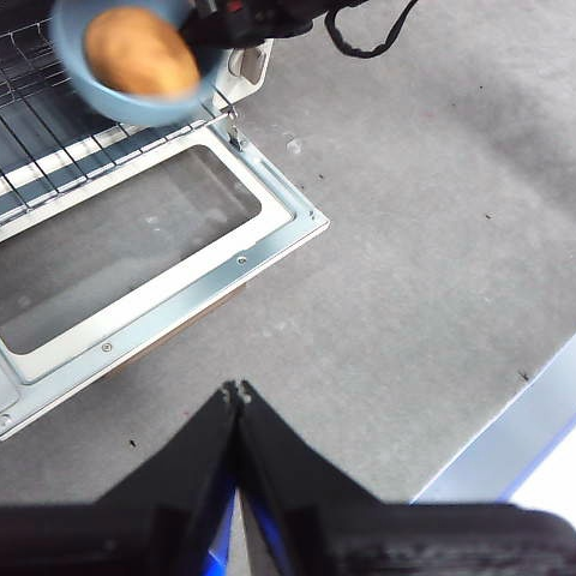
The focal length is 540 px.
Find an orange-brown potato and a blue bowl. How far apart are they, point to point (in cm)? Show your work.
Orange-brown potato: pixel (137, 53), depth ≈ 35.6 cm
Blue bowl: pixel (135, 108), depth ≈ 37.1 cm
Offset across the image ≈ 3.1 cm
Depth offset = 37.1 − 35.6 = 1.5 cm
Straight-line distance = √(offset across the image² + depth offset²) = √(3.1² + 1.5²) = 3.4 cm
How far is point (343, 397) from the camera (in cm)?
42.6
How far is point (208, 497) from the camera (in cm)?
8.6
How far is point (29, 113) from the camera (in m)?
0.46
